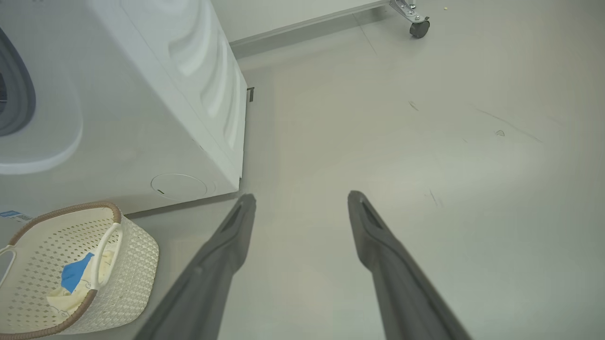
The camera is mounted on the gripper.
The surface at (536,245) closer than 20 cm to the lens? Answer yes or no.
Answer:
No
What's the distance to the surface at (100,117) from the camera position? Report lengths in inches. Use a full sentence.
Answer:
The surface at (100,117) has a depth from the camera of 13.2 in.
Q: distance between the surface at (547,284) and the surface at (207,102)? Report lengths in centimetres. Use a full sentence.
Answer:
Taking depth into account, the surface at (547,284) and the surface at (207,102) are 66.4 cm apart.
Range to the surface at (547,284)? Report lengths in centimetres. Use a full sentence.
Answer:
From the lens, the surface at (547,284) is about 35.3 cm away.
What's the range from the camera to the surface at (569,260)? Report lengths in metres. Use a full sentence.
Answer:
The surface at (569,260) appears at a camera distance of 0.362 m.
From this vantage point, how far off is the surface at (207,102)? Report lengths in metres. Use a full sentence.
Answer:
In this image, the depth of the surface at (207,102) is roughly 0.462 m.
